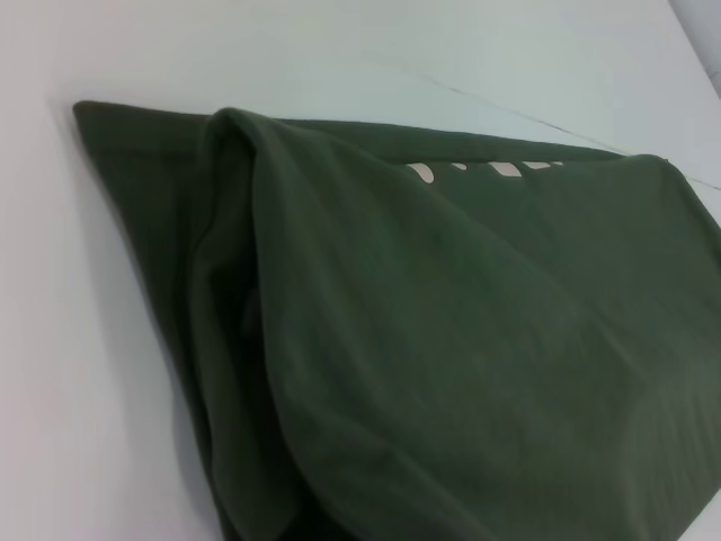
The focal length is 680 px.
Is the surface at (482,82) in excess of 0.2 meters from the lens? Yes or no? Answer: Yes
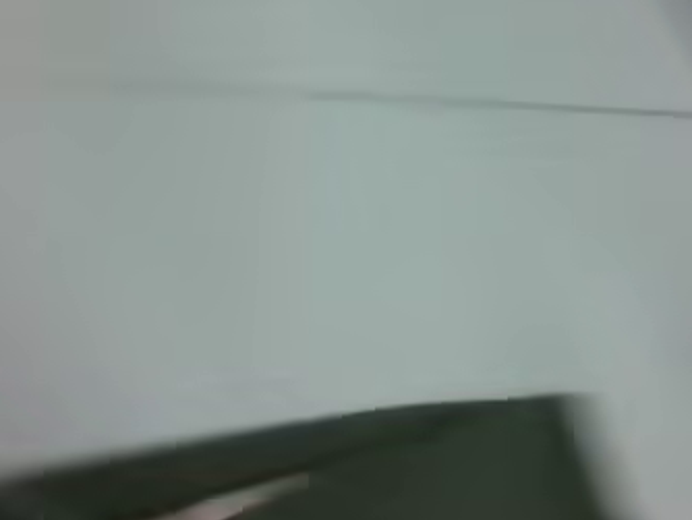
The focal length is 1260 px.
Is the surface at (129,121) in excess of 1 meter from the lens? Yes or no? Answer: No
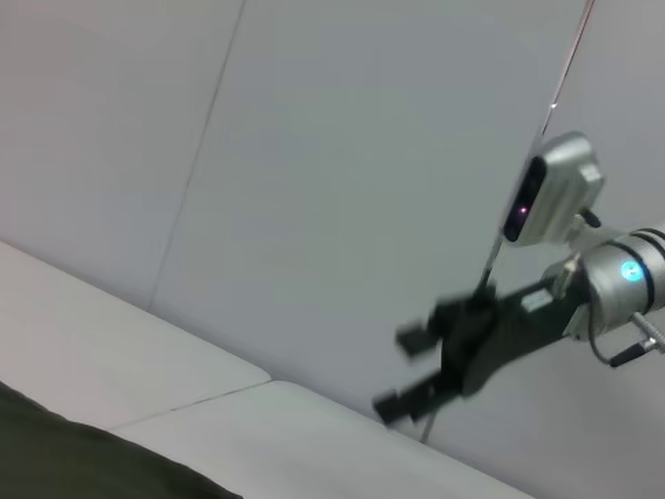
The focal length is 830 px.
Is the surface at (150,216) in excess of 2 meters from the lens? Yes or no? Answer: No
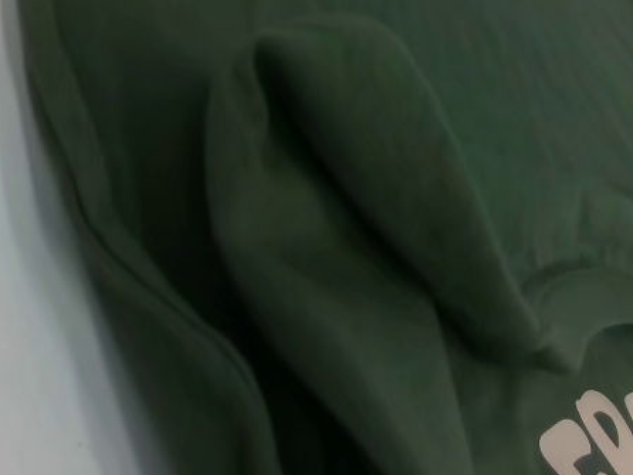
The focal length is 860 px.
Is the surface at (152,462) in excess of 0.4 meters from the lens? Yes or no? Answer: No
